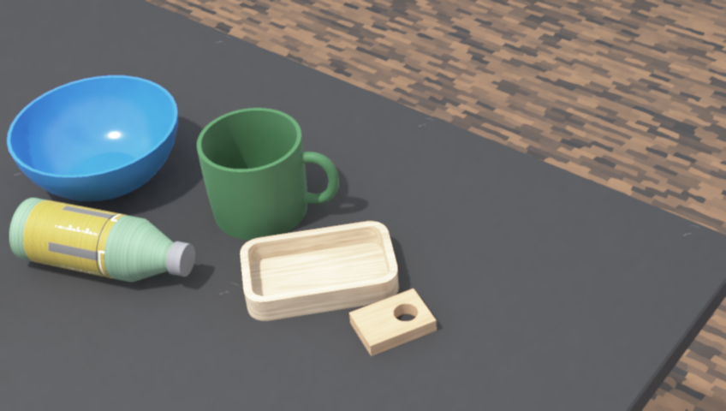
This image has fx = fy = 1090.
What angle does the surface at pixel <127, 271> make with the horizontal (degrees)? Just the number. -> 90
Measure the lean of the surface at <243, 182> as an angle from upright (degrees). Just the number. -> 0
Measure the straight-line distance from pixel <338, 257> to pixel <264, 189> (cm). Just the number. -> 9.3
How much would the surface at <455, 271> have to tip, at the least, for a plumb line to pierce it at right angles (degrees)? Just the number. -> 0
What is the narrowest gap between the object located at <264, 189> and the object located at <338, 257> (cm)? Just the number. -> 2.2
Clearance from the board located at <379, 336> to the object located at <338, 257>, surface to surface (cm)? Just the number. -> 0.8
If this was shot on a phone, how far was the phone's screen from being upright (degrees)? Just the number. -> 41
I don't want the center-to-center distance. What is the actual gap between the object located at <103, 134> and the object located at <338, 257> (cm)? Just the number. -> 13.4
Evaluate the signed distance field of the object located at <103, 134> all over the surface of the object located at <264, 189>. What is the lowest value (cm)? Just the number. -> 4.4
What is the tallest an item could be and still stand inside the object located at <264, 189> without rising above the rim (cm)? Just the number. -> 8.5
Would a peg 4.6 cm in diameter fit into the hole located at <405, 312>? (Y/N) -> N
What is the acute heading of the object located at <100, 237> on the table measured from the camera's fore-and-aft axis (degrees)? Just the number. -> 68
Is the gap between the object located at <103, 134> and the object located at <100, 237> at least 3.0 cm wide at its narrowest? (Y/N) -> N
